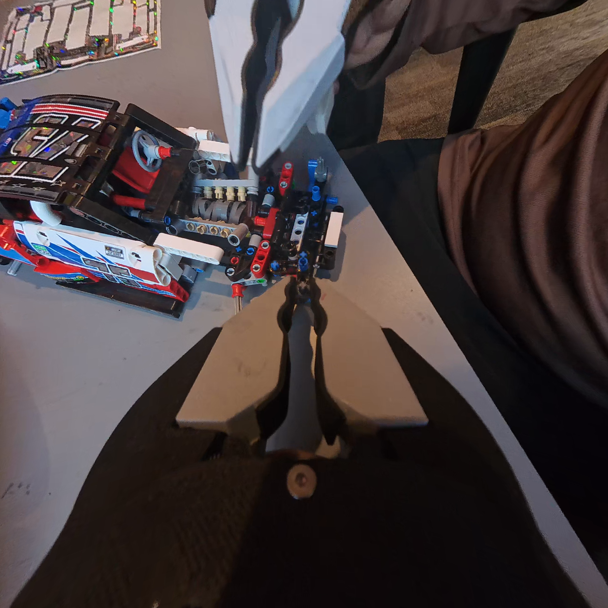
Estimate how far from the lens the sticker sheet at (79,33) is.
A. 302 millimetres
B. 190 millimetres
A. 302 millimetres
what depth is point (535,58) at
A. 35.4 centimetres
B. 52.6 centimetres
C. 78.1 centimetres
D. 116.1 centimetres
D. 116.1 centimetres
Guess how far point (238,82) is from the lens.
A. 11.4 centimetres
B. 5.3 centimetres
A. 11.4 centimetres
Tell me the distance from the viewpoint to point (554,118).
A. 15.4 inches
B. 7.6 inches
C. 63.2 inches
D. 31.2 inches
B. 7.6 inches
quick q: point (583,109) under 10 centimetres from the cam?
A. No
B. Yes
A. No
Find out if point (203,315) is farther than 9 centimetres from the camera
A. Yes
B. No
A. Yes
